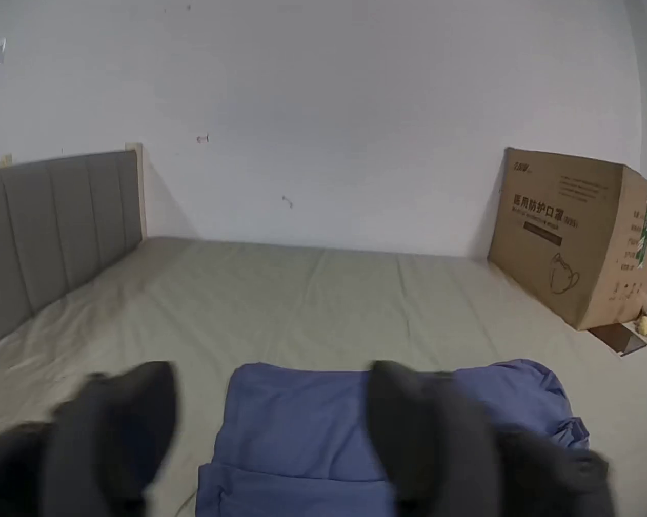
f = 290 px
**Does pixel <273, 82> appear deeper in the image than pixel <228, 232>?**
No.

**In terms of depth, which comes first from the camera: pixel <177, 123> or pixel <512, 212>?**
Pixel <177, 123>.

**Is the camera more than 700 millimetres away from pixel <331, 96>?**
Yes.

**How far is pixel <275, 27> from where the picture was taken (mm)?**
820 millimetres.

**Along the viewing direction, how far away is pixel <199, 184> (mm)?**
1016 millimetres.

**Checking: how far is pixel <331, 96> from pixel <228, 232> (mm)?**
657 millimetres.

